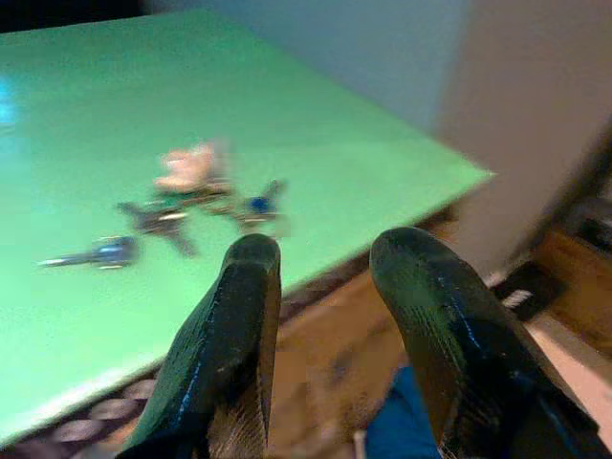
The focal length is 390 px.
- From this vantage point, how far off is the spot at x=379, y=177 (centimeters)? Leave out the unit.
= 32.0
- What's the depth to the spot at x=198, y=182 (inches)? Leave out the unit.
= 11.4
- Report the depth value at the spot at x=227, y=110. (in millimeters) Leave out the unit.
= 390
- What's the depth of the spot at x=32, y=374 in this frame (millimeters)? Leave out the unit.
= 198
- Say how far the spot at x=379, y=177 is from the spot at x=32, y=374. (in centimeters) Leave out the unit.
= 26.0
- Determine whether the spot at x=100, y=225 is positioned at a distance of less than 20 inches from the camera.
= yep
